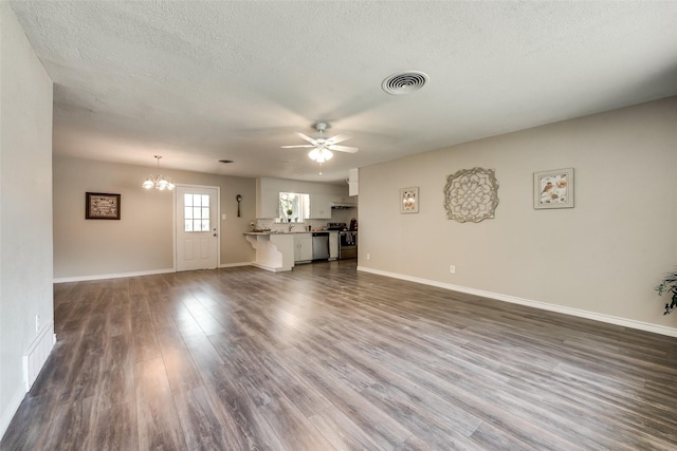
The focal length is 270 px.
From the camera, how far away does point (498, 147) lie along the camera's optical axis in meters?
4.02

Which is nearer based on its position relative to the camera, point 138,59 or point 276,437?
point 276,437

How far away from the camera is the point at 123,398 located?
5.79 feet

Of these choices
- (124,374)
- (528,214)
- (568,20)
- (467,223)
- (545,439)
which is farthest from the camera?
(467,223)

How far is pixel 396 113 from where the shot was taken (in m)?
3.14

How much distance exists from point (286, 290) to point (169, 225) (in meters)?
3.63

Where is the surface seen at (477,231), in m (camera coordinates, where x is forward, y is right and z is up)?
(4.28, 2.17, -0.10)

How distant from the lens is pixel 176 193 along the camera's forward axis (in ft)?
20.8

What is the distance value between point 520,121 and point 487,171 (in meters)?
0.85

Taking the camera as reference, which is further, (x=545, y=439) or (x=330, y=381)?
(x=330, y=381)

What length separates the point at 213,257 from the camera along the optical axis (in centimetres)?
686

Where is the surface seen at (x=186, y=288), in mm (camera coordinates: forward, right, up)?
(4719, -2616, -1094)

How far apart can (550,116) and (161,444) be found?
4.61 metres

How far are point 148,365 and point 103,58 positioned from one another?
95.9 inches

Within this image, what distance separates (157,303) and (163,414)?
8.86 feet

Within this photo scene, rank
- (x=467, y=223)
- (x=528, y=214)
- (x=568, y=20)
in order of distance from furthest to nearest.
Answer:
(x=467, y=223) → (x=528, y=214) → (x=568, y=20)

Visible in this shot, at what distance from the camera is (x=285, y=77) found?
2373 mm

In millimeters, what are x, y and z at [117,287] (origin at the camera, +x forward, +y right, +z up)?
(4762, -3835, -1085)

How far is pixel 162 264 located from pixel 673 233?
8.16 meters

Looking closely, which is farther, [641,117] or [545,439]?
[641,117]

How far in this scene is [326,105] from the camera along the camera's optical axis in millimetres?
2902

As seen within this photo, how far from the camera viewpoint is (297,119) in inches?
130

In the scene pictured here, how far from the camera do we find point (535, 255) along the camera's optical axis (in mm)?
3672
